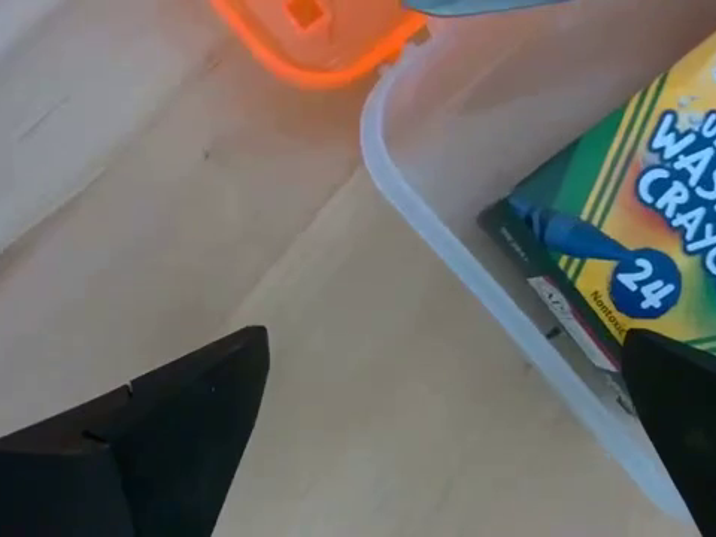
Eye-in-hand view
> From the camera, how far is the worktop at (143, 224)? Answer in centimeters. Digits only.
12.8
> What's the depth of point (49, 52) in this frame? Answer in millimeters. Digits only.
127
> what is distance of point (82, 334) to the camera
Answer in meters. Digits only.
0.127
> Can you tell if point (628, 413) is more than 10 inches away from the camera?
No
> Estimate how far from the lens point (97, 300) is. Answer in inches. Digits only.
5.0
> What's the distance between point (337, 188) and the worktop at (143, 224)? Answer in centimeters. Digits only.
5.1
